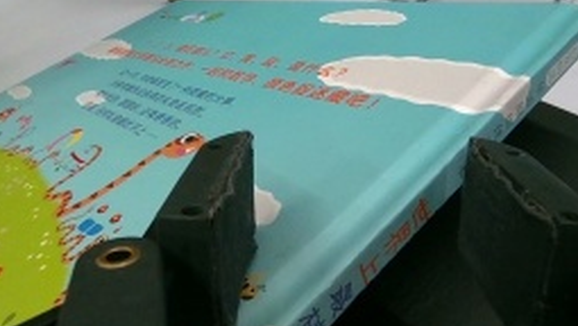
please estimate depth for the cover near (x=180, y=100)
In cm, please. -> 19.2 cm
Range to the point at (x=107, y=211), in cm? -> 13.7 cm
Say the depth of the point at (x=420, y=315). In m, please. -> 0.126 m
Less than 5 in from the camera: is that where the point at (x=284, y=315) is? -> yes
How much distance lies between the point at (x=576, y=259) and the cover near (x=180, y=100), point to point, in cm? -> 15.4 cm
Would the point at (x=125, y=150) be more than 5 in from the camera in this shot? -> yes
